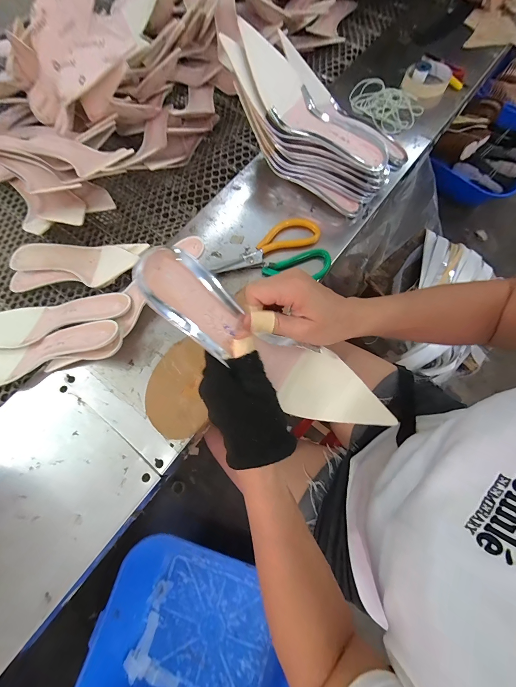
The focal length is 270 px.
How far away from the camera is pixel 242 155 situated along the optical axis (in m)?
0.499

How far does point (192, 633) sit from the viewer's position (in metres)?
0.864

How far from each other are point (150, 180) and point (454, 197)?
133.0 centimetres

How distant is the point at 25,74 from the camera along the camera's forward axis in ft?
1.496

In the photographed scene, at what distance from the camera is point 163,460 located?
35.1 cm

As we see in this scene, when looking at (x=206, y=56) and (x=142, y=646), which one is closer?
(x=206, y=56)

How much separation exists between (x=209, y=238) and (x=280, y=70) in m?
0.250

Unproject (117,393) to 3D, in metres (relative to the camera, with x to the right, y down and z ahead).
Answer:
(-0.195, 0.070, 0.376)

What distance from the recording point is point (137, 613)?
0.837 m

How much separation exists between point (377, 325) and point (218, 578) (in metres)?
1.039

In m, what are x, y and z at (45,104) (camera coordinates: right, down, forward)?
(-0.382, -0.431, 0.489)

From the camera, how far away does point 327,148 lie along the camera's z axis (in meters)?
0.380

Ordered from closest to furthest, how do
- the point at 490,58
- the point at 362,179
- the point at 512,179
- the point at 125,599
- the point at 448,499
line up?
the point at 448,499, the point at 362,179, the point at 490,58, the point at 125,599, the point at 512,179

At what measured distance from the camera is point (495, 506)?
0.179 meters

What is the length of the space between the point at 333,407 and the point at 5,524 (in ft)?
1.367

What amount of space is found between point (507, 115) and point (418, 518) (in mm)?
1845

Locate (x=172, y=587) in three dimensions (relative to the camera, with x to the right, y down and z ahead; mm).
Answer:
(-281, 803, 891)

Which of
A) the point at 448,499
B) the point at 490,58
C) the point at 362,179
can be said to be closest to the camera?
the point at 448,499

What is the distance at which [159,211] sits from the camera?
0.485 meters

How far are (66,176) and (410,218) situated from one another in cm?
112.6

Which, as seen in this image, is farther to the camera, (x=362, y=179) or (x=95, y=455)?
(x=362, y=179)

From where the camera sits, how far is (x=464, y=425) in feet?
0.736

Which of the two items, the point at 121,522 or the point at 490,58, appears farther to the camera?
the point at 490,58
